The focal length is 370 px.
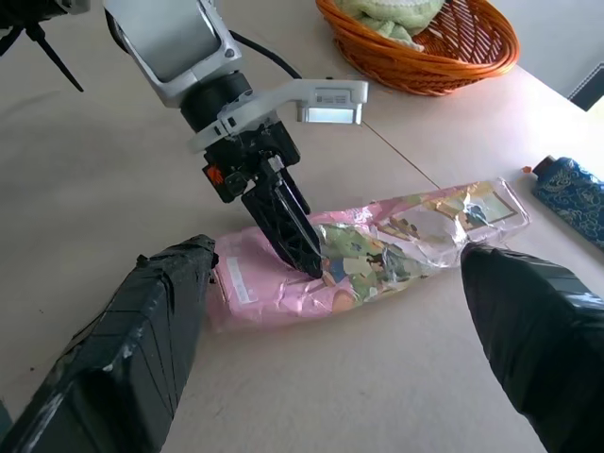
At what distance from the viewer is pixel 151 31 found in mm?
186

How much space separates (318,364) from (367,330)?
0.046 meters

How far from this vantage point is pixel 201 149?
8.32 inches

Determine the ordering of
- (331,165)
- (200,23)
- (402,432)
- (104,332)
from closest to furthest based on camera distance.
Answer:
(104,332)
(200,23)
(402,432)
(331,165)

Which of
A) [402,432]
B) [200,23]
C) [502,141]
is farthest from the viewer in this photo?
[502,141]

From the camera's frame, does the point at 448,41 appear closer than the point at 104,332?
No

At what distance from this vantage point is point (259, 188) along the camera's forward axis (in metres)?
0.220

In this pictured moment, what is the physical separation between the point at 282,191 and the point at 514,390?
0.554ft

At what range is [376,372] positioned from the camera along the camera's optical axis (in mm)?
253

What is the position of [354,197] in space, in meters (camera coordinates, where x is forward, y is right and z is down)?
(0.338, 0.050, -0.027)

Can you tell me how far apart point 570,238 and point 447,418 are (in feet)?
0.823

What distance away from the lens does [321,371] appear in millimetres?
245

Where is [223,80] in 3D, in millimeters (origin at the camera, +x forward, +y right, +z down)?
(212, -44, -84)

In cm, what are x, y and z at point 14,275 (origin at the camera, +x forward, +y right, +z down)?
(23.2, -18.2, 3.0)

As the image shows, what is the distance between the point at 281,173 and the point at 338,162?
5.61 inches

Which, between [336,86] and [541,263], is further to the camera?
[336,86]

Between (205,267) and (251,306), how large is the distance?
14.2 cm

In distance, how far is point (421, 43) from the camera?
492mm

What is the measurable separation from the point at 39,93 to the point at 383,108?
343 mm

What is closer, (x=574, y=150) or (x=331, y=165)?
(x=331, y=165)

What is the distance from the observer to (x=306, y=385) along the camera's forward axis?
23.7 cm

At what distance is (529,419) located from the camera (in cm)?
7.3

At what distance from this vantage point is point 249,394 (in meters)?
0.226
